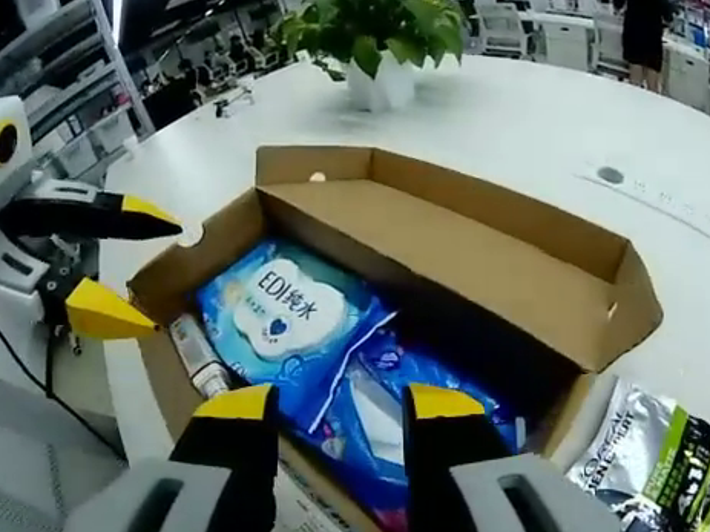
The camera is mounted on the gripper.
In this picture, how far from the camera is the point at (177,238)?
The camera is 0.434 metres from the point at (177,238).

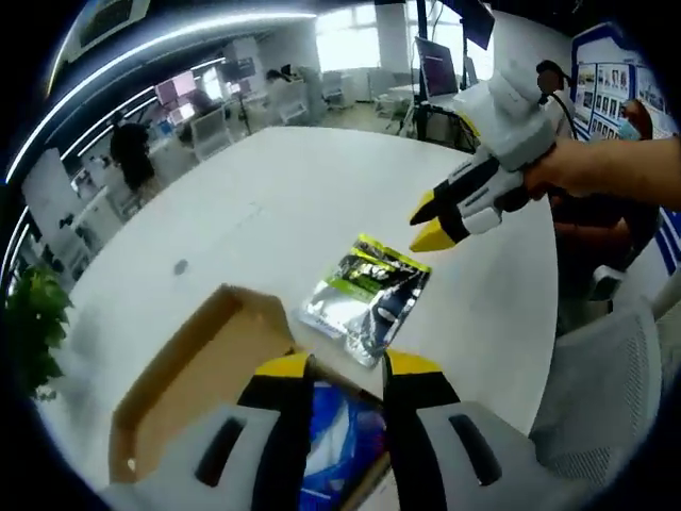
In this picture, how far from the camera is the point at (193,199)?
The camera is 0.533 metres from the point at (193,199).

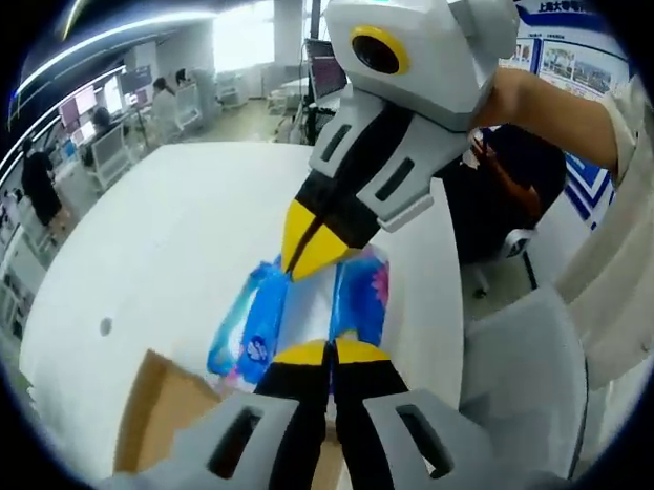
In this picture, how far from the camera is the point at (182,285)?
The camera is 0.318 metres from the point at (182,285).

